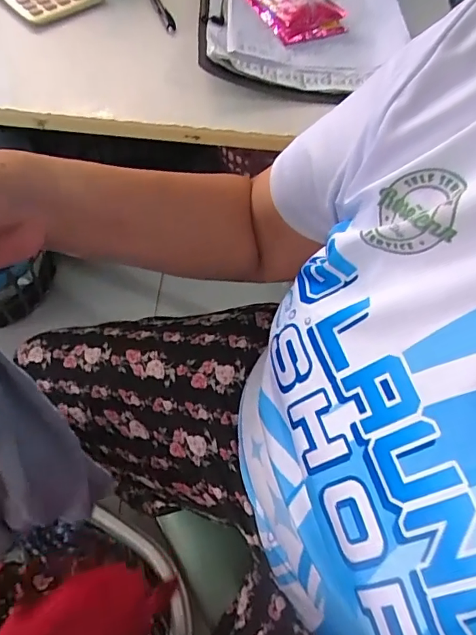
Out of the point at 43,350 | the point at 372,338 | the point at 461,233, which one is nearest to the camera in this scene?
the point at 461,233

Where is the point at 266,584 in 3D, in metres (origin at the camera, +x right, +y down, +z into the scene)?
(0.027, 0.250, 0.478)

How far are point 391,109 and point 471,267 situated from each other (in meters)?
0.096

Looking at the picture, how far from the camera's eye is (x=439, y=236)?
9.33 inches

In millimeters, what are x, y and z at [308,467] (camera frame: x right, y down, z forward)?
(41, 88, 297)

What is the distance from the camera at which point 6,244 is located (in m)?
0.281

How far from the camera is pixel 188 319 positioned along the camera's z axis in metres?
0.593

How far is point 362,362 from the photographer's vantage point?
27.2 centimetres

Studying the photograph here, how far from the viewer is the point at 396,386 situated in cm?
25.8

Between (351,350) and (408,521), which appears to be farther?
(351,350)

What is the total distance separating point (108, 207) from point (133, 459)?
1.000ft

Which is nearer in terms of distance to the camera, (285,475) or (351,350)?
(351,350)

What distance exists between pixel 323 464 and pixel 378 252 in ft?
0.411

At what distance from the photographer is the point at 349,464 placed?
0.276m

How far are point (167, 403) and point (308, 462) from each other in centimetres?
24.3

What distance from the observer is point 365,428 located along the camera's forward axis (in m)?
0.271

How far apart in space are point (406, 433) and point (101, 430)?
0.370 metres

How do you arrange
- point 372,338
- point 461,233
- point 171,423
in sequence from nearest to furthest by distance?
1. point 461,233
2. point 372,338
3. point 171,423

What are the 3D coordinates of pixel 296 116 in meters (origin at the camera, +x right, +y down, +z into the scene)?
(0.064, -0.219, 0.518)

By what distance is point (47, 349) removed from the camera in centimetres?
56.8

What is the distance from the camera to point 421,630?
24.0 cm

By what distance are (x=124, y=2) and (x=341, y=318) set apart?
0.569 m

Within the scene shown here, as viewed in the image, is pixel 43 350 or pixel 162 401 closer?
pixel 162 401
